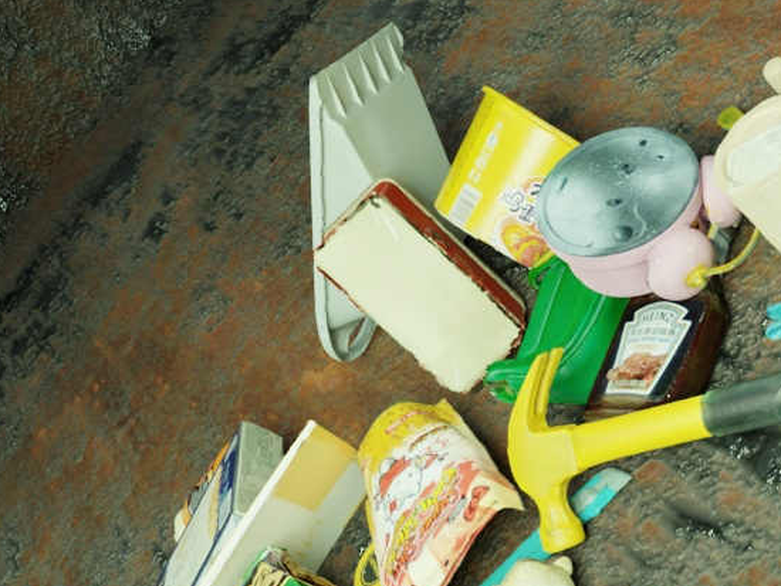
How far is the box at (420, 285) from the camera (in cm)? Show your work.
Endpoints: (343, 212), (501, 359)
Real size ≈ 17.2 cm
Size in pixels = √((501 − 343)² + (359 − 212)²) = 216 px
Focal length ≈ 1300 px
Distance = focal length × real size ÷ size in pixels = 1300 × 17.2 ÷ 216 = 103.5 cm
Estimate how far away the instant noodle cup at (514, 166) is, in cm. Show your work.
Endpoints: (540, 118), (486, 244)
Real size ≈ 11.4 cm
Size in pixels = √((540 − 486)² + (244 − 118)²) = 137 px
Distance = focal length × real size ÷ size in pixels = 1300 × 11.4 ÷ 137 = 108.2 cm
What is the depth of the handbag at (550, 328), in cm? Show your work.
Endpoints: (565, 263), (504, 403)
Real size ≈ 11.4 cm
Size in pixels = √((565 − 504)² + (403 − 263)²) = 153 px
Distance = focal length × real size ÷ size in pixels = 1300 × 11.4 ÷ 153 = 96.9 cm
